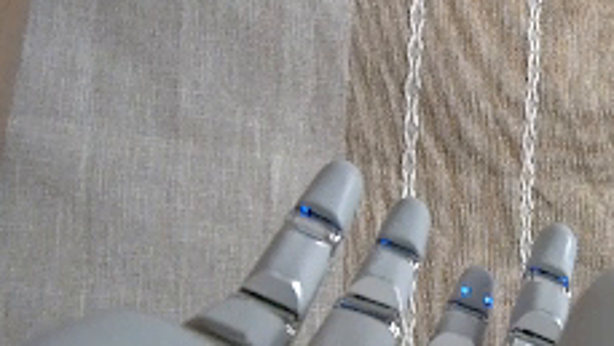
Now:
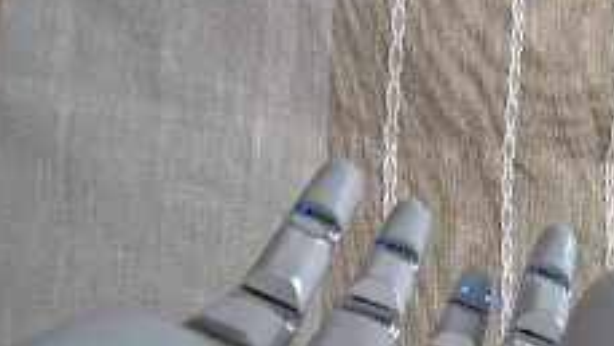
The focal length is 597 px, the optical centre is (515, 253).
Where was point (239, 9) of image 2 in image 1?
[257, 45]
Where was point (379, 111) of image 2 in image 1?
[397, 142]
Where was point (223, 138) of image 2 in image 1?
[242, 173]
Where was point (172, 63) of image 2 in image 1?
[191, 100]
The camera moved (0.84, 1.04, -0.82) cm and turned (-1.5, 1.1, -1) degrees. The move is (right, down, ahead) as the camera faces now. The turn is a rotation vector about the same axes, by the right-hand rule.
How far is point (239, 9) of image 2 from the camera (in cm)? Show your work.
Same point in image 1: (257, 45)
Lens distortion: small, but non-square pixels can throw off triangulation
Depth by eye ≈ 48.3 cm
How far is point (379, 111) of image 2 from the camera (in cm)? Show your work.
Same point in image 1: (397, 142)
Lens distortion: small, but non-square pixels can throw off triangulation
Depth by eye ≈ 51.5 cm
